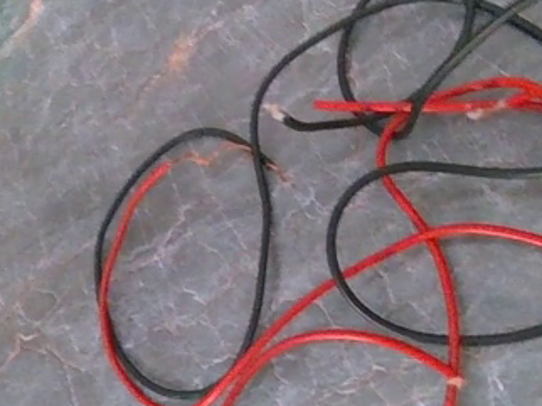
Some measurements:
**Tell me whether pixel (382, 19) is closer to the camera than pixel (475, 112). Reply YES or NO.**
NO

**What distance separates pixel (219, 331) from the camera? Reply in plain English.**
Looks like 25.2 cm.

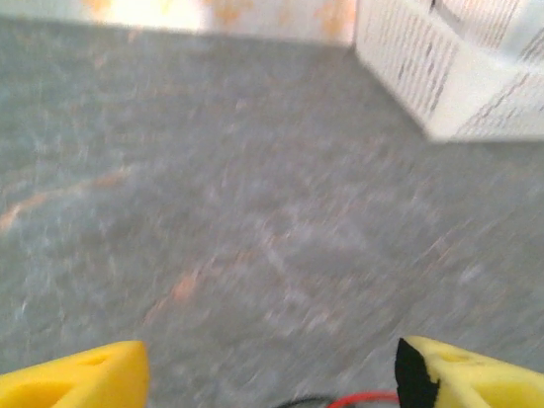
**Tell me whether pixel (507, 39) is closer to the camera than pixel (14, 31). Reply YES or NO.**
NO

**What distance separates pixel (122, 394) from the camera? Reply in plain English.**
Looks like 8.3 cm.

